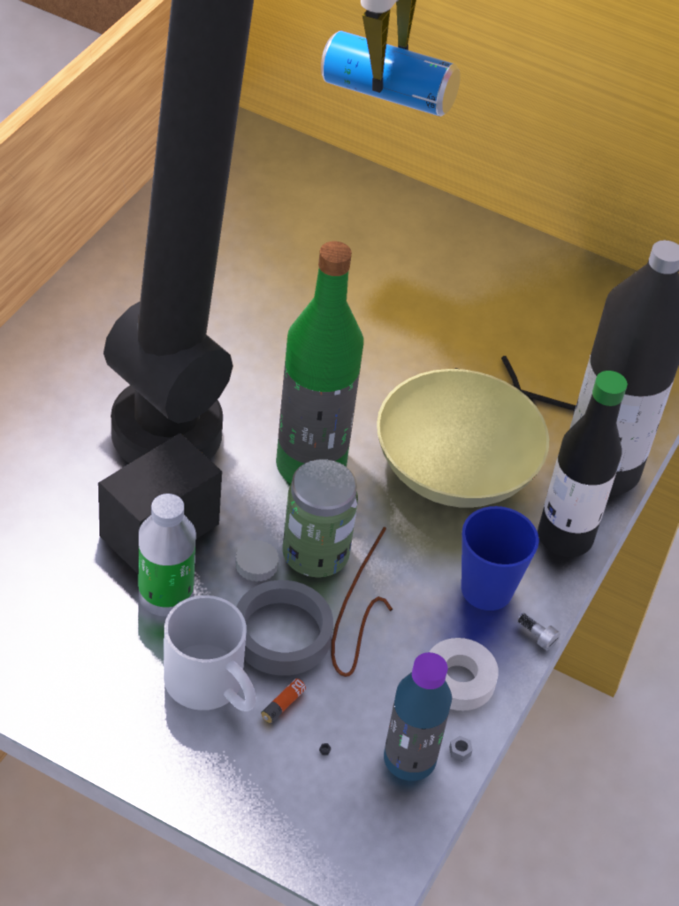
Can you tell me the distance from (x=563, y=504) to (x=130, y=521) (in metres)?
0.432

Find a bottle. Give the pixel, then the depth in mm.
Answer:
(584,472), 1683 mm

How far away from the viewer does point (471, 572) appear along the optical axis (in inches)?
66.42

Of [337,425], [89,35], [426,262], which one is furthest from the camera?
[89,35]

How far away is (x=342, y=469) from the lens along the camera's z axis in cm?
168.5

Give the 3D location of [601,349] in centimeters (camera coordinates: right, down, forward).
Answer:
(26.2, -10.3, 171.7)

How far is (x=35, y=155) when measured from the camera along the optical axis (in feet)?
6.029

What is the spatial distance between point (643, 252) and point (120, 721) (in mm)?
881

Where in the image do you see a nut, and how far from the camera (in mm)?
(462, 743), 1615 mm

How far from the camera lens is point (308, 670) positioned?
166.0 centimetres

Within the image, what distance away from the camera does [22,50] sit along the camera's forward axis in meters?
3.604

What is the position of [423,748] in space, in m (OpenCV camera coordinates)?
(0.076, 0.266, 1.549)

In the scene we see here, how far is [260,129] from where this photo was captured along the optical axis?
220.2cm

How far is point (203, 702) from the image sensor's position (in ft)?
5.282

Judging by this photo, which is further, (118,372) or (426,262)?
(426,262)

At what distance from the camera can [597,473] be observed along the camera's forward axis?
5.523 ft

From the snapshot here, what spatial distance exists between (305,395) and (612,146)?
53.5 cm

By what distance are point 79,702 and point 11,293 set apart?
0.526 m

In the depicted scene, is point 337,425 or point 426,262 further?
point 426,262
